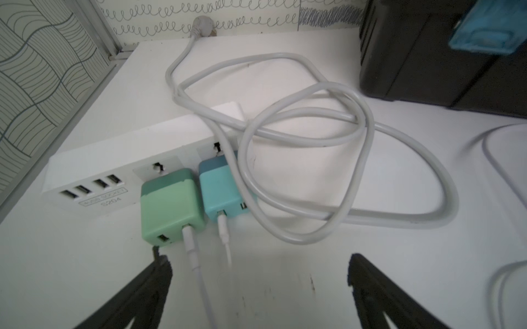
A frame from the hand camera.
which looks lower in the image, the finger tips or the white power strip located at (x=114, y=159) the finger tips
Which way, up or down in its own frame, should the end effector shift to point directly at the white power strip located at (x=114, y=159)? up
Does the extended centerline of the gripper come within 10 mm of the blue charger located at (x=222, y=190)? no
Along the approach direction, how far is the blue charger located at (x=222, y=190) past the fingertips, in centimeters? 5.8 cm
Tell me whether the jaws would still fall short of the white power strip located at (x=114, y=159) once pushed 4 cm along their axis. yes
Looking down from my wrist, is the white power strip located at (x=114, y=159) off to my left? yes
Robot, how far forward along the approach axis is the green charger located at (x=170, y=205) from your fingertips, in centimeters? 5.0 cm
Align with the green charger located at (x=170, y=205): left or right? left
